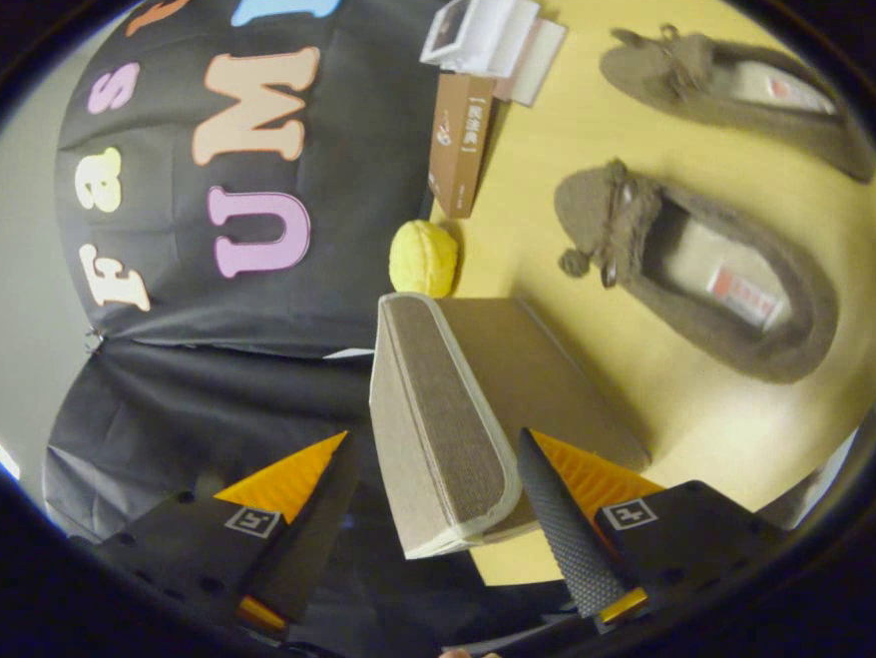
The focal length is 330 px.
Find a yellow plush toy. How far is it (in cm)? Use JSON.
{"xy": [421, 250], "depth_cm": 55.0}
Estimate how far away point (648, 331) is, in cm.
22.1
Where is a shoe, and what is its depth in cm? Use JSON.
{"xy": [669, 247], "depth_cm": 15.2}
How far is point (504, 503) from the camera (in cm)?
14.3
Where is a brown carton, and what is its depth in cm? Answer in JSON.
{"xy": [461, 115], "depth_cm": 41.1}
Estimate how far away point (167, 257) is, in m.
0.806
